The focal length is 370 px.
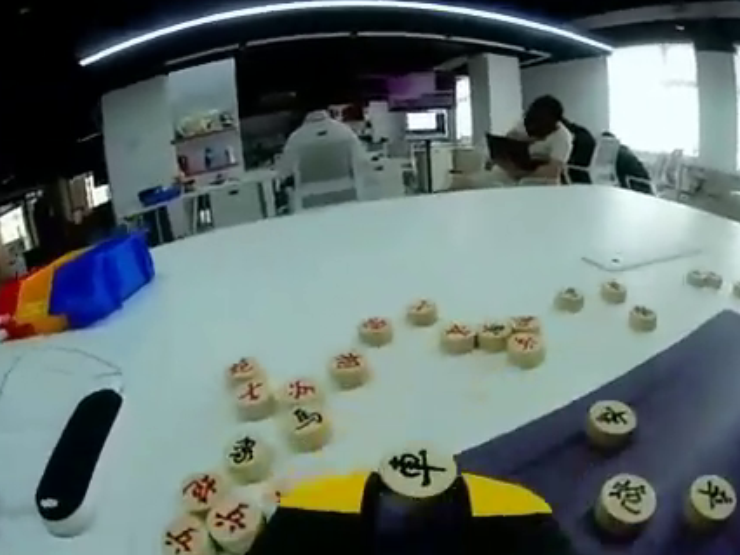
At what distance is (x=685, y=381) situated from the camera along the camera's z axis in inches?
6.62

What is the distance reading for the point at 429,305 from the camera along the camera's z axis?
0.297 metres

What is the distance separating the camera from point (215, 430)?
19.4 centimetres

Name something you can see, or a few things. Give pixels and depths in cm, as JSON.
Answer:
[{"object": "person", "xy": [545, 117], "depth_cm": 195.2}, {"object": "wide white desk", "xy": [343, 272], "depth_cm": 42.6}]

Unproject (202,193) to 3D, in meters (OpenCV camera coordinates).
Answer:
(-1.331, -0.678, 2.656)

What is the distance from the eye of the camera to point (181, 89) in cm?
314.9

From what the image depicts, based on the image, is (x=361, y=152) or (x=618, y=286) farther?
(x=361, y=152)

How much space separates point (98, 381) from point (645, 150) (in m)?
5.675

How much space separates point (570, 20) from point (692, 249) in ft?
16.687

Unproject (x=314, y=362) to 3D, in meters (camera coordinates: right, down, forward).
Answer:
(-0.040, 0.060, 0.255)

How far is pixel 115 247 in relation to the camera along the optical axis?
16.69 inches

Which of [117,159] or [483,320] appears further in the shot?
[117,159]

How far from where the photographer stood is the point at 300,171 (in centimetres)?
244.6

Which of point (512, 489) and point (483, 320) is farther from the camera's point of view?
point (483, 320)

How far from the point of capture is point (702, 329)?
0.216m

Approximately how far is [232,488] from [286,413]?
0.180 feet

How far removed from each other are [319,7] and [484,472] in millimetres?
4434

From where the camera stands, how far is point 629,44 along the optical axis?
11.337 ft
